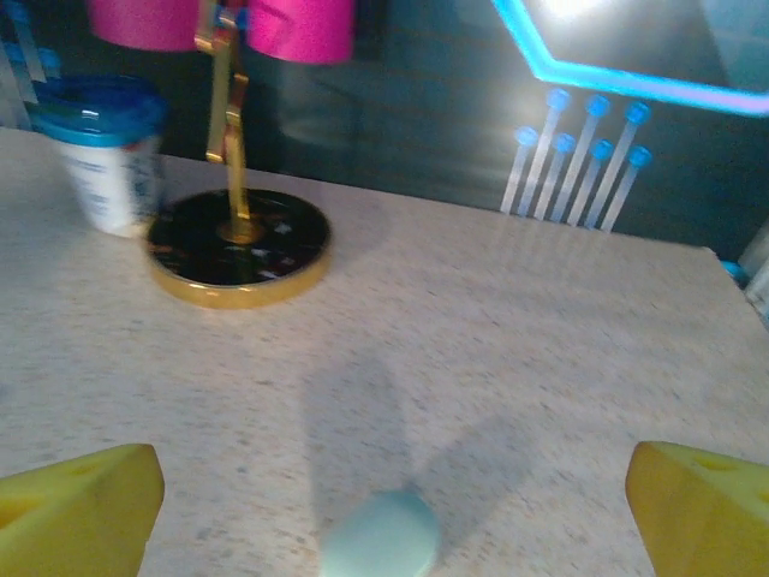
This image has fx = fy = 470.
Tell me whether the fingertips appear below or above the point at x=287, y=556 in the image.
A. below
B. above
B. above
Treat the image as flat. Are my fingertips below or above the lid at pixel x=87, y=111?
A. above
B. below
B. below
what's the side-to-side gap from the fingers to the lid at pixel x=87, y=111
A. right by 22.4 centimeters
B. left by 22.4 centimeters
B. left by 22.4 centimeters
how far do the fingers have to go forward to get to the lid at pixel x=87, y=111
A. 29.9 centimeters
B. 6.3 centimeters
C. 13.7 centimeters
A. 29.9 centimeters
